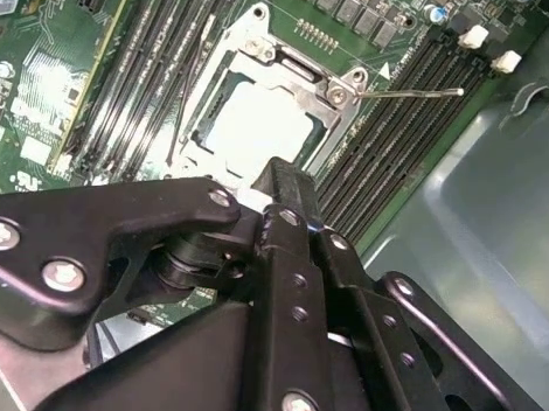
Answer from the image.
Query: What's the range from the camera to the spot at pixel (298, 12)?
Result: 21.7 centimeters
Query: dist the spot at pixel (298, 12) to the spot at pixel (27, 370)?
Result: 19.7 centimeters
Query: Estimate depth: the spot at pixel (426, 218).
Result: 24.5 centimeters
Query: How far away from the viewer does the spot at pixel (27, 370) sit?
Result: 6.3 centimeters
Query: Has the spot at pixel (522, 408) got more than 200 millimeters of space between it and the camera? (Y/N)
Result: N
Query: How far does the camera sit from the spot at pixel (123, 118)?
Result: 23.1 centimeters
